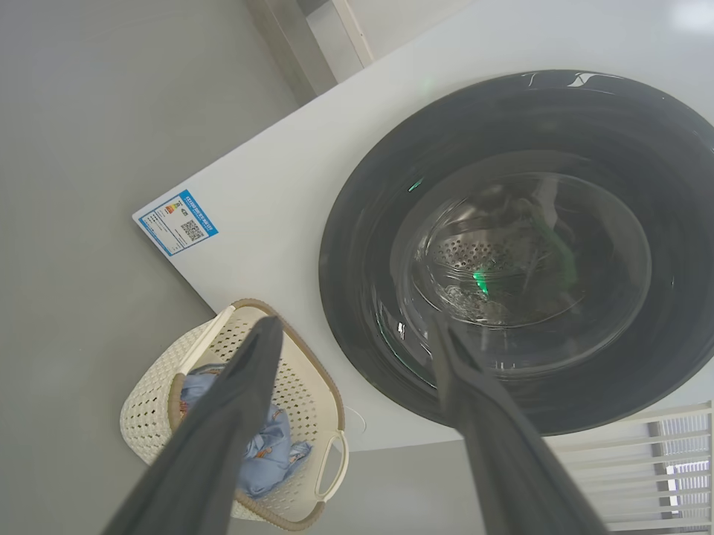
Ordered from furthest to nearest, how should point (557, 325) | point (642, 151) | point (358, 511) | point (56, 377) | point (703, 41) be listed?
point (358, 511)
point (557, 325)
point (56, 377)
point (642, 151)
point (703, 41)

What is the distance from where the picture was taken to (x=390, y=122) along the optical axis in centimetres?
37.1

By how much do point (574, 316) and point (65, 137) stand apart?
0.730 metres

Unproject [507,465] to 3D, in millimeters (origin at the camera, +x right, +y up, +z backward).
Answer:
(27, -36, -67)

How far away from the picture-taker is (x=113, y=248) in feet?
1.647

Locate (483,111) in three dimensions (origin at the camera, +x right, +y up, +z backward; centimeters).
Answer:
(11.2, 14.0, -32.3)

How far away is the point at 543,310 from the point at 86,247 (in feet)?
2.010

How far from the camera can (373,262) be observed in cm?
45.3

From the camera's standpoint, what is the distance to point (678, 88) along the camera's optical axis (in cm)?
30.0

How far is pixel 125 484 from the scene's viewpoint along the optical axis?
42.5 centimetres

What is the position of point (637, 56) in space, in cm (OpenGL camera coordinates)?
(23.8, 18.0, -29.6)

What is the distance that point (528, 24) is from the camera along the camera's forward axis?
30.8cm

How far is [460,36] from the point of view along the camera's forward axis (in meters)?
0.320

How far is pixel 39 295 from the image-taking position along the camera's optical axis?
40.9 cm

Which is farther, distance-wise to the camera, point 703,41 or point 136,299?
point 136,299

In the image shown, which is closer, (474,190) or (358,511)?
(474,190)

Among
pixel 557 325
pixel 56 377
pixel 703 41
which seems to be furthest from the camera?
pixel 557 325

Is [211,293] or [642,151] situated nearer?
[642,151]

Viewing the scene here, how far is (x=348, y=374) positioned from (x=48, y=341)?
1.293ft

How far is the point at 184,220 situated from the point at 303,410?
0.356 metres

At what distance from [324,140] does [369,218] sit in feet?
0.319

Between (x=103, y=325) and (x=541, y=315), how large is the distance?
0.576 metres

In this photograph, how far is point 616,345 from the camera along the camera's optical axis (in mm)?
467
